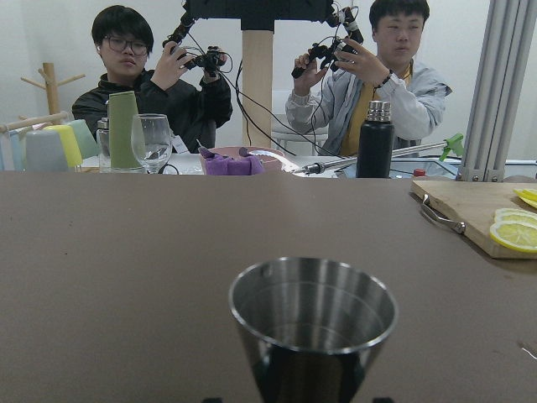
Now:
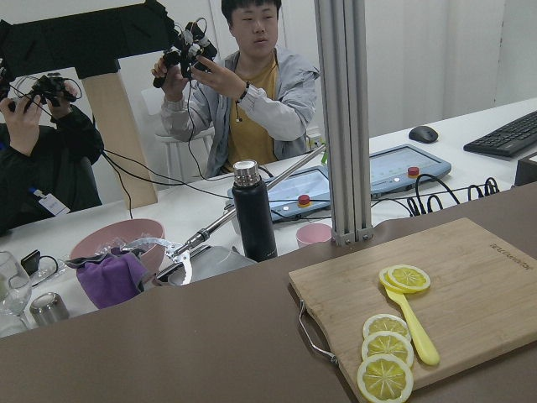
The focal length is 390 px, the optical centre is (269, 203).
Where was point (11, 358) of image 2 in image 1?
[148, 182]
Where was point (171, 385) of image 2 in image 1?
[290, 216]
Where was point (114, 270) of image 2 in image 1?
[238, 166]
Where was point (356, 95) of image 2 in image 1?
[524, 19]
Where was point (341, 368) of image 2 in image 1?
[467, 230]
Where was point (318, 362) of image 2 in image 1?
[441, 230]
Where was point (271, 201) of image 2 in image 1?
hidden
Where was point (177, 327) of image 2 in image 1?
[297, 192]
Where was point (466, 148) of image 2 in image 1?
out of view
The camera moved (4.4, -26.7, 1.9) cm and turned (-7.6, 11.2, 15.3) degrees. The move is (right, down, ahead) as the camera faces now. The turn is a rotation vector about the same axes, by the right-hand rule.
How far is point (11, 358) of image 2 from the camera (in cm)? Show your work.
In image 1: (148, 182)
Lens distortion: small
Without the rotation = (148, 182) rotated by (7.6, -11.2, -15.3) degrees = (48, 173)
Parallax in y = 173 - 358 = -185 px
Pixels from centre = 173 - 203 = -30 px
Depth = (focal length × move down - pixels from centre × move ahead) / parallax = (390 × (-26.7) - (-30) × 1.9) / (-185) = (-10413 - (-57)) / (-185) = -10356 / (-185) = 56.0 cm
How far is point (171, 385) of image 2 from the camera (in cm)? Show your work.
In image 1: (290, 216)
Lens distortion: small
Without the rotation = (290, 216) rotated by (7.6, -11.2, -15.3) degrees = (210, 169)
Parallax in y = 169 - 385 = -216 px
Pixels from centre = 169 - 203 = -34 px
Depth = (focal length × move down - pixels from centre × move ahead) / parallax = (390 × (-26.7) - (-34) × 1.9) / (-216) = (-10413 - (-64.6)) / (-216) = -10348.4 / (-216) = 47.9 cm
